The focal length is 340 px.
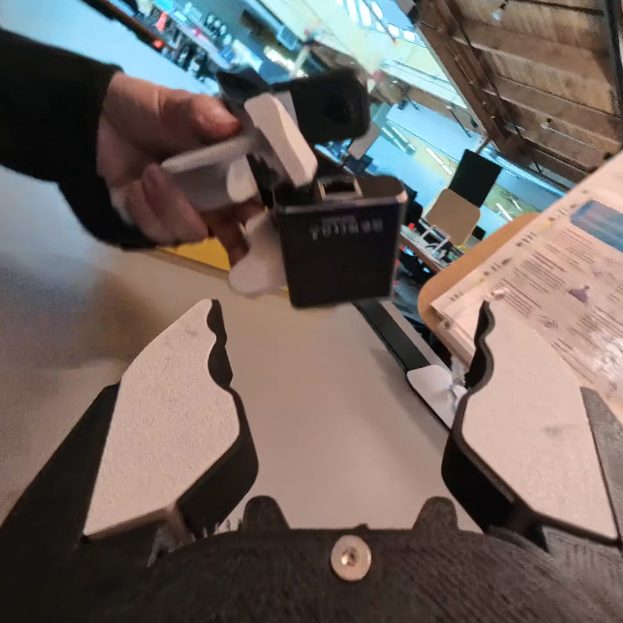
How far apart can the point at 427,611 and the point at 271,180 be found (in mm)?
225

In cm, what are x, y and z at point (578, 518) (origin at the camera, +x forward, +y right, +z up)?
(5.3, 4.6, -3.5)

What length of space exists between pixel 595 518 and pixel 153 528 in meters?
0.075

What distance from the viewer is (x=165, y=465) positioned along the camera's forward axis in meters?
0.070

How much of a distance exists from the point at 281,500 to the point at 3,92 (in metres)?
0.271

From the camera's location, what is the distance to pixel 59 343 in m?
0.234

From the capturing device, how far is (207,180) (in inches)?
7.84

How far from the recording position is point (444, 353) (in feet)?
2.870

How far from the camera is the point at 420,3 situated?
443.7 centimetres

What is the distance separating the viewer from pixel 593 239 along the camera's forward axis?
1.325 ft

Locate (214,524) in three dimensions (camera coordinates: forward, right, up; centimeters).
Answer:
(7.2, -1.9, -4.3)

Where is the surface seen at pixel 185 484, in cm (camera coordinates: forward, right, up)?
(6.6, -2.2, -3.2)

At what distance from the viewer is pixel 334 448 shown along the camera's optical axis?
0.292m

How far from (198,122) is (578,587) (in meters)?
0.205

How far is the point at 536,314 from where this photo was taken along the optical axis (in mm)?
388

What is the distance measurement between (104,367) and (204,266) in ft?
0.633

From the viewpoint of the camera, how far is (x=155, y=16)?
15.589 feet
